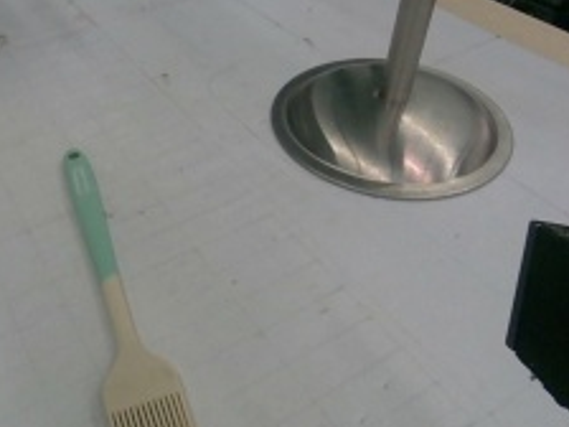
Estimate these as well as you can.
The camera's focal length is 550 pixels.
Question: Do you think the spot at (x=509, y=67) or the spot at (x=478, y=217) is closer to the camera? Tell me briefly.
Answer: Should be the spot at (x=478, y=217).

Question: Is the spot at (x=491, y=293) more distant from the camera than 700 mm?
Answer: No.

Question: How far is the spot at (x=247, y=301) located from the spot at (x=214, y=141) in millimetres? Tell me briefly.
Answer: Around 124 mm.

Question: closer one? the spot at (x=44, y=364) / the spot at (x=214, y=141)
Tell me briefly.
Answer: The spot at (x=44, y=364), by the look of it.

Question: The spot at (x=252, y=120) further away than the spot at (x=247, y=301)?
Answer: Yes.

